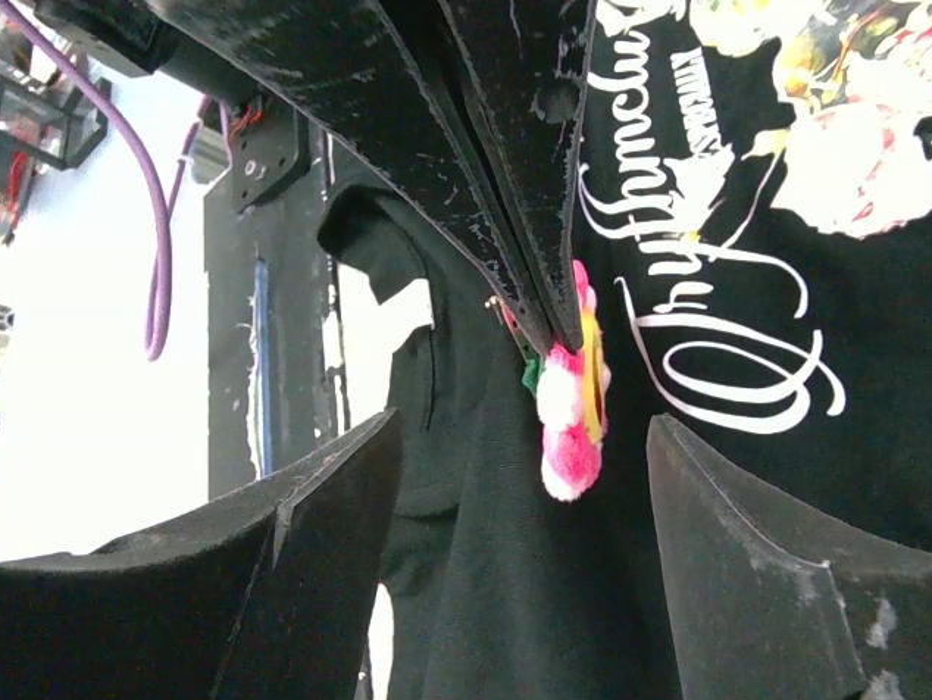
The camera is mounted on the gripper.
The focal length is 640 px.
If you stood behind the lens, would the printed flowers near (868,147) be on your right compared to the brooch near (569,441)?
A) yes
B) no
A)
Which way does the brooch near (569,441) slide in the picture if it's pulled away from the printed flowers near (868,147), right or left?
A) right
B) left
B)
